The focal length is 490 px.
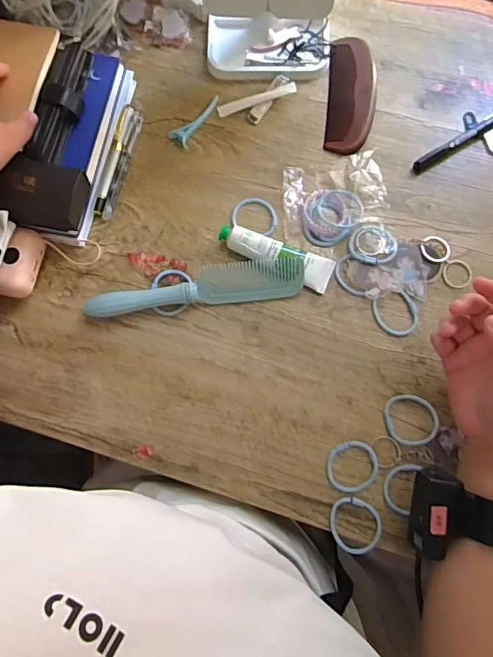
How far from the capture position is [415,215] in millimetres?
525

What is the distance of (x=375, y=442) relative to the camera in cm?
47.1

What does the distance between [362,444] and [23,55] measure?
509 millimetres

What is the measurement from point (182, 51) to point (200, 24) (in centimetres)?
3.8

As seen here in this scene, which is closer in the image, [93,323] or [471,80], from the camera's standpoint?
[93,323]

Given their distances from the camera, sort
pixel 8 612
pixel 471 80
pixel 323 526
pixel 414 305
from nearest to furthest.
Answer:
pixel 8 612 < pixel 323 526 < pixel 414 305 < pixel 471 80

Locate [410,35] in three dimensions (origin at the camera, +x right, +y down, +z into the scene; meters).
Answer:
(0.194, -0.346, 0.575)

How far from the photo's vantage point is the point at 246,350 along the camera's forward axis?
0.493 meters

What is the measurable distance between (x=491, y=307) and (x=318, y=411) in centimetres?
18.1

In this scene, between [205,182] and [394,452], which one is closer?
[394,452]

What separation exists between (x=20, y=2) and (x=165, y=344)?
1.297 feet

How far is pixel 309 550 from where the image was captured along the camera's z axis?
0.484 meters

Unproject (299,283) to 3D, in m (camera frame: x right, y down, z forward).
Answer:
(0.054, -0.045, 0.491)

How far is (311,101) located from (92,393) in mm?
404

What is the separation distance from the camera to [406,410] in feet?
1.560

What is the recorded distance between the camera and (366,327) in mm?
500

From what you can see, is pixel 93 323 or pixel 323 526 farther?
pixel 93 323

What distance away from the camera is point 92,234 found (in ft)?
1.722

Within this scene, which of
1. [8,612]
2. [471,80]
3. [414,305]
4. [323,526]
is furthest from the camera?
[471,80]

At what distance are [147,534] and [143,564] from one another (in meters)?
0.018

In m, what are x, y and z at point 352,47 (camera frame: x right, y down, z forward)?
(0.122, -0.322, 0.559)

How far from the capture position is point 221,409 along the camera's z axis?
48.0 cm

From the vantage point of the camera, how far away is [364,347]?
0.491m
